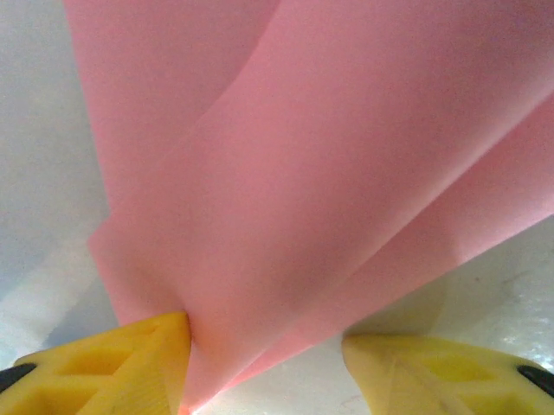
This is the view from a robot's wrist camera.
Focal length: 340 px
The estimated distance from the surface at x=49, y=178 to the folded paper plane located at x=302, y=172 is 4.9 cm.
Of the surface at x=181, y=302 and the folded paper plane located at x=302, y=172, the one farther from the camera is the surface at x=181, y=302.
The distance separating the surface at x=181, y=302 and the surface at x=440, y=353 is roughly 6.0 cm.
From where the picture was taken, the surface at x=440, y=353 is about 6.9 cm away.
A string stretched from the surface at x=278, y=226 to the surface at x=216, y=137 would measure 1.9 cm.
